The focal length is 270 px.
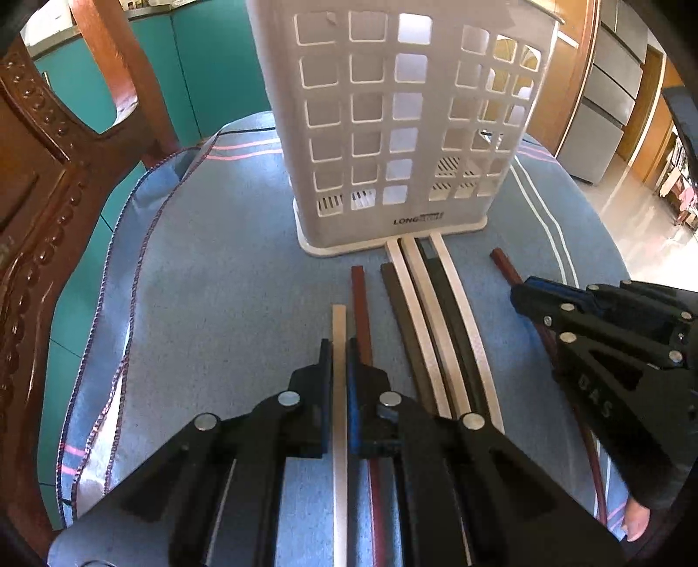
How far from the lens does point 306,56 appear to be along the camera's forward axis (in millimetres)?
67

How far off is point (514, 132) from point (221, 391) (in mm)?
196

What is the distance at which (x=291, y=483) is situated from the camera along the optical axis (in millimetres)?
93

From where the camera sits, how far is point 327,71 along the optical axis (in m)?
0.07

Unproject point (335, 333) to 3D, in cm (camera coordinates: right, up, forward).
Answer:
(-0.1, -2.5, 13.0)

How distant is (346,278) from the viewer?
5.80 inches

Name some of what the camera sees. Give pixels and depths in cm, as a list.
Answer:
- white perforated utensil basket [406,131]: 10.0 cm
- cream chopstick [339,323]: 13.2 cm
- reddish-brown chopstick [359,297]: 13.8 cm
- blue striped cloth [210,271]: 14.5 cm

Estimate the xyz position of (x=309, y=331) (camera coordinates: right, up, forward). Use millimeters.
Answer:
(-13, -24, 131)

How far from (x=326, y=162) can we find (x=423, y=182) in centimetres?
5.3

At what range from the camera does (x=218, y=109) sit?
37.28 inches

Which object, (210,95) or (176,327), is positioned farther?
(210,95)

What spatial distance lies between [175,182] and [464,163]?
0.734 feet

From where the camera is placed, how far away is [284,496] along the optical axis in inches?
3.49

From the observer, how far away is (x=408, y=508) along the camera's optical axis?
4.0 centimetres

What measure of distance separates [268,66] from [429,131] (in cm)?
7.3

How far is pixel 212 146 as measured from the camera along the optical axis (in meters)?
0.21

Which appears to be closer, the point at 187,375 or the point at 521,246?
the point at 187,375
